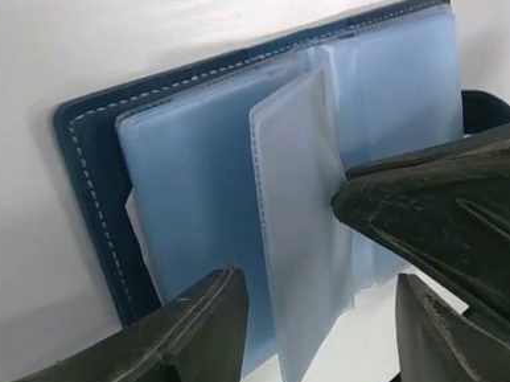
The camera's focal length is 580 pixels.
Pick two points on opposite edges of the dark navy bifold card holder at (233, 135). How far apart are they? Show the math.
Physical size ≈ 9.9 cm
Edge pixels: (247, 49), (331, 325)
Size in the image = sqrt((331 - 247)^2 + (325 - 49)^2) = 288 px
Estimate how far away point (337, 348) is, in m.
0.239
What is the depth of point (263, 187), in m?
0.149
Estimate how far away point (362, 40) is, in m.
0.191
